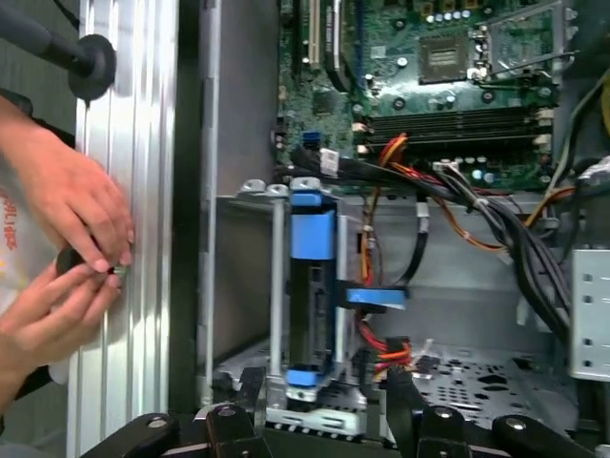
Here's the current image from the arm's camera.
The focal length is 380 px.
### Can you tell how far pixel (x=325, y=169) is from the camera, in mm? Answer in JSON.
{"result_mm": 294}

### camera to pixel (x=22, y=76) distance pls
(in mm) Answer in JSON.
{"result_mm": 1715}

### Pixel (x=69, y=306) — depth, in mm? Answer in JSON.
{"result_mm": 395}

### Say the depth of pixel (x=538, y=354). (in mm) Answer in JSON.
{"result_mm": 318}

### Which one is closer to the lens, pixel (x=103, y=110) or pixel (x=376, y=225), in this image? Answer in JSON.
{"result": "pixel (x=376, y=225)"}

